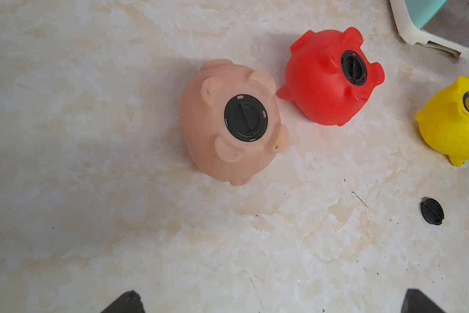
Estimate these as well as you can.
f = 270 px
> If the gripper's shell got scuffed by the yellow piggy bank seen at x=463, y=121, which side, right or left in the camera's view, would the scuff least likely be on?
(A) left (B) right
A
> Suppose the image is rotated so its left edge becomes the top edge. Would the yellow piggy bank seen at x=463, y=121 be below or above the red piggy bank seen at x=331, y=77?
(A) below (B) above
A
> A stop to keep the red piggy bank seen at x=331, y=77 from being dragged toward the gripper should go on which side of the red piggy bank seen at x=331, y=77, right or left, in the camera's view?
(A) left (B) right
A
